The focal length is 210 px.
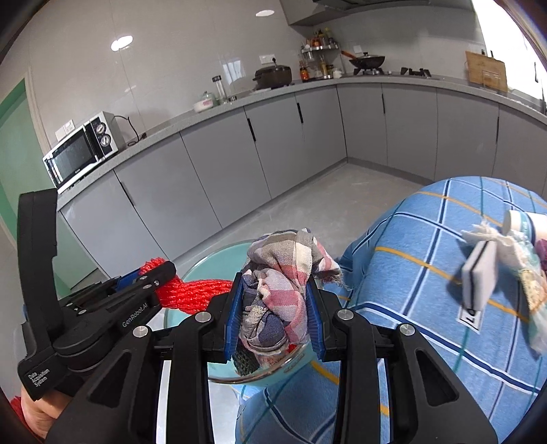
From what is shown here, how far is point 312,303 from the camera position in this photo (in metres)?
0.087

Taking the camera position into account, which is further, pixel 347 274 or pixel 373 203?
pixel 373 203

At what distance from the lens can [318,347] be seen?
0.223ft

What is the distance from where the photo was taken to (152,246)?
3.520ft

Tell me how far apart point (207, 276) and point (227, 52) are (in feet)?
5.928

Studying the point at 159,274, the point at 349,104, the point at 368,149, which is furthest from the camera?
the point at 368,149

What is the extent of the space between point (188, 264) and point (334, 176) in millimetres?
1295

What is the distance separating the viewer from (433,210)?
0.814 ft

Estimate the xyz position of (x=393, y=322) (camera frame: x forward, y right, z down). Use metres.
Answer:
(0.155, 0.113, 0.091)

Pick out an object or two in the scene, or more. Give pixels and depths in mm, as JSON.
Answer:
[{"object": "blue checked tablecloth", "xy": [427, 239], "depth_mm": 214}, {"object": "crumpled plaid cloth", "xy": [284, 270], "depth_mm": 109}, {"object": "bunched plaid rag", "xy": [280, 290], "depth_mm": 98}]

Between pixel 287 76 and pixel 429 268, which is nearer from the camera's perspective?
pixel 429 268

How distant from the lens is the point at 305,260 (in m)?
0.110

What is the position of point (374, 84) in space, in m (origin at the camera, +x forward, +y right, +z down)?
(1.077, 0.710, -0.958)

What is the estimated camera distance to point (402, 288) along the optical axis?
0.587 feet

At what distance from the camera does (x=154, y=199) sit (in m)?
0.984

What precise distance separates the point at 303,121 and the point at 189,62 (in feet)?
3.315

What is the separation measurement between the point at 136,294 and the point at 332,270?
0.125m

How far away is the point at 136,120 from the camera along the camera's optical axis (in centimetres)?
116.6
